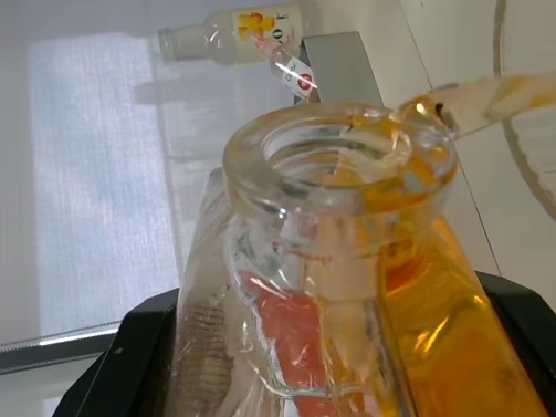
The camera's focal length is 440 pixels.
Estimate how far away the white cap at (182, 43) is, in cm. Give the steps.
Physical size ≈ 5.5 cm
Edges: (160, 46), (205, 40)
Apparent size = √((205 − 160)² + (46 − 40)²) = 45 px
Distance from the camera = focal length × physical size / apparent size = 440 × 5.5 / 45 = 53.8 cm
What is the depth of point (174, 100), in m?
0.70
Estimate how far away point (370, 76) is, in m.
0.39
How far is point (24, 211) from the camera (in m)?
0.66
